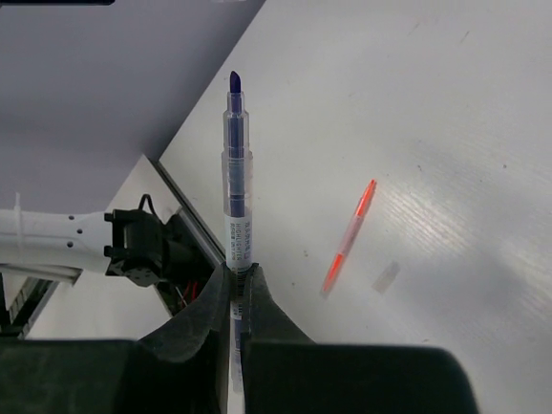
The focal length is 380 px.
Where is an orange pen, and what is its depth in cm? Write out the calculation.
Pixel: (355, 224)
Edges: (324, 294), (374, 180)
Span in pixels = √((374 - 324)² + (294 - 180)²) = 124 px
Physical span ≈ 14.2 cm
Distance = focal length × physical span / span in pixels = 380 × 14.2 / 124 = 43.5 cm
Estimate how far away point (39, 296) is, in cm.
90.7
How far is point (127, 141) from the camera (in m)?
0.728
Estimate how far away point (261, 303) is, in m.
0.102
